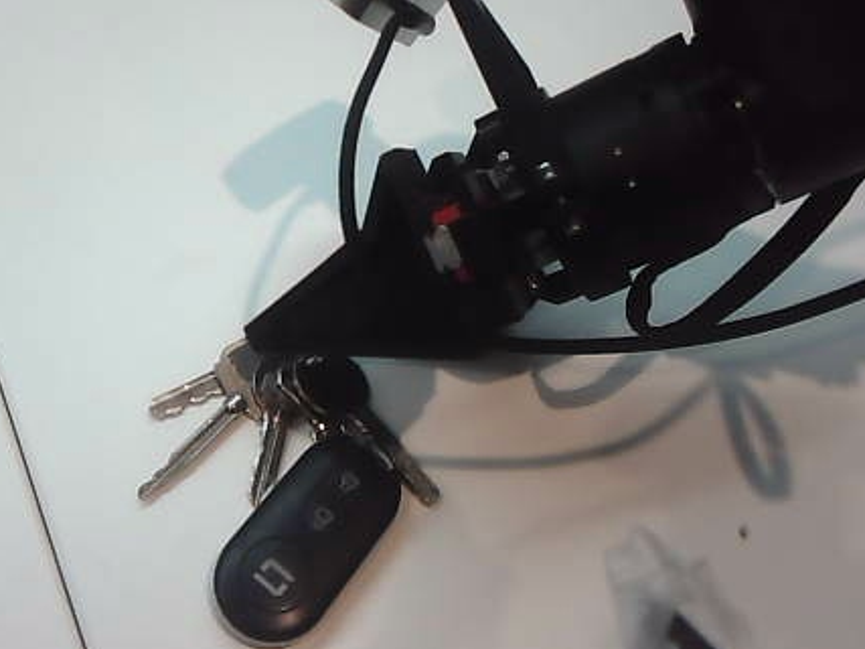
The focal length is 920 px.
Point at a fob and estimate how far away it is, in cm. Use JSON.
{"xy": [302, 542], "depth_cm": 27.3}
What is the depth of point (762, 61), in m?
0.211
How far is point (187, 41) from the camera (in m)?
0.399
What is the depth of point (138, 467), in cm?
29.4
